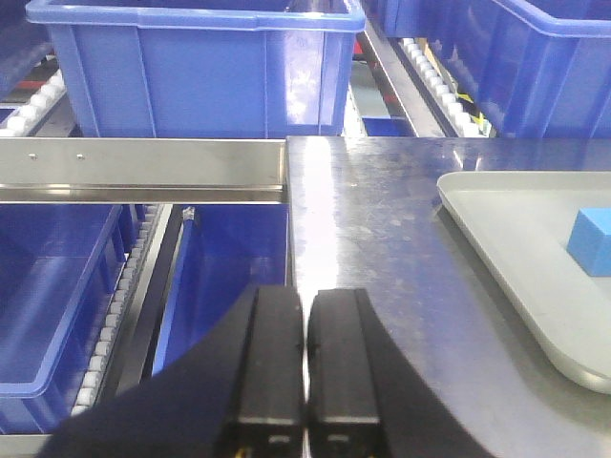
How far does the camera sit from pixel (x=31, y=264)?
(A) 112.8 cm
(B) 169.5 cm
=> (A) 112.8 cm
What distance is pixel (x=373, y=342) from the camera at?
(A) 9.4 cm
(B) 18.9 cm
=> (A) 9.4 cm
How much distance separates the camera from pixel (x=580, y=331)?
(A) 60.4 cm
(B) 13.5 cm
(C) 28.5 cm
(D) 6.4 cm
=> (C) 28.5 cm
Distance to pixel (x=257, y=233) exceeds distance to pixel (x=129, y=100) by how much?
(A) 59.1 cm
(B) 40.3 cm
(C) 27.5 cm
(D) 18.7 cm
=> (A) 59.1 cm
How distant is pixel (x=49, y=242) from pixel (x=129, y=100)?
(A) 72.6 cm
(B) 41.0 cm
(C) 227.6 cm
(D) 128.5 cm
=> (A) 72.6 cm
